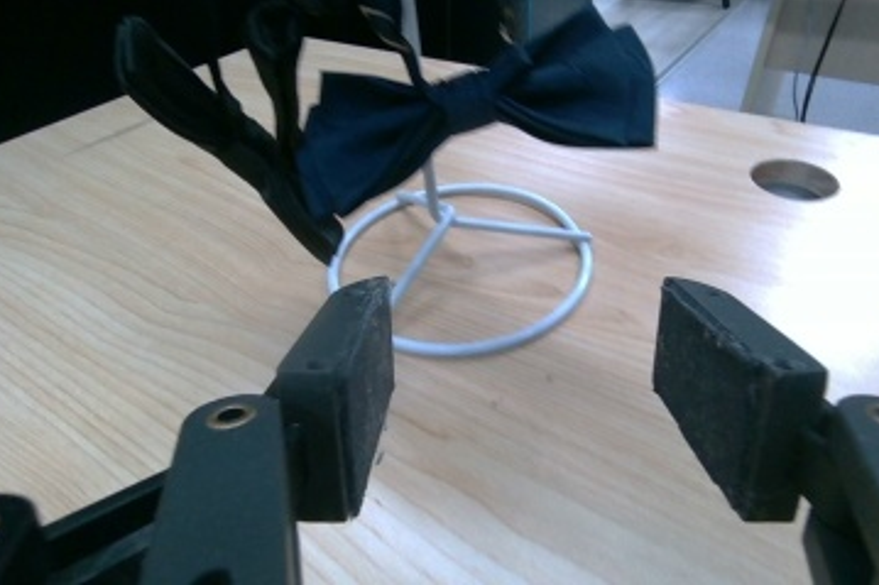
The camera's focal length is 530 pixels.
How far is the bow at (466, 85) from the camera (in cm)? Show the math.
Physical span ~ 11.1 cm
Edges: (307, 122), (642, 46)
Apparent span = sqrt((642 - 307)**2 + (122 - 46)**2) = 344 px
Depth = focal length * physical span / apparent span = 530 * 11.1 / 344 = 17.1 cm
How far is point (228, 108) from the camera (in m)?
0.172
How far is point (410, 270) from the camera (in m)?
0.247
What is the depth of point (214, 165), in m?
0.377
